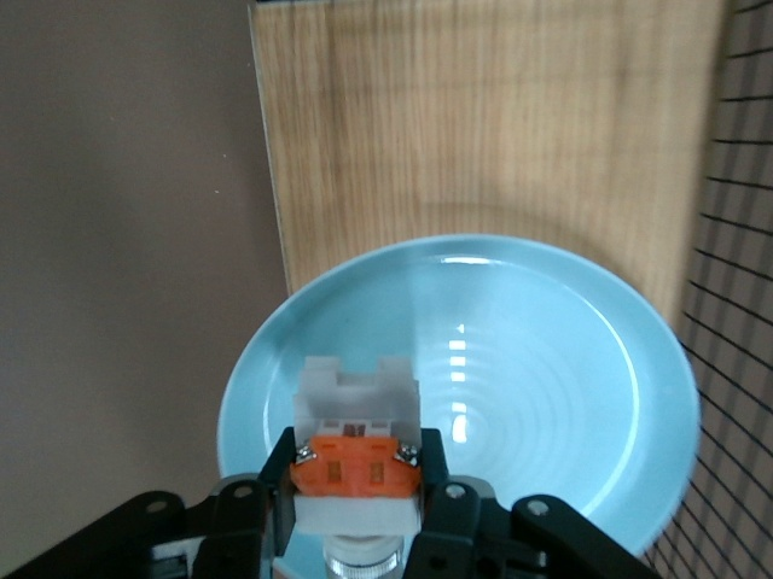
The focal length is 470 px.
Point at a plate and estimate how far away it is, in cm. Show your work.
Location: (557, 380)
Opposite edges: (255, 335), (698, 419)
Size in the image = sqrt((698 - 255)^2 + (419 - 335)^2) = 451 px
Real size ≈ 16.7 cm
Distance = focal length * real size / size in the image = 470 * 16.7 / 451 = 17.4 cm
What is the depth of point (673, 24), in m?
0.149
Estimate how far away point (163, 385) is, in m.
0.369
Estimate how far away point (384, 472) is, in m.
0.124
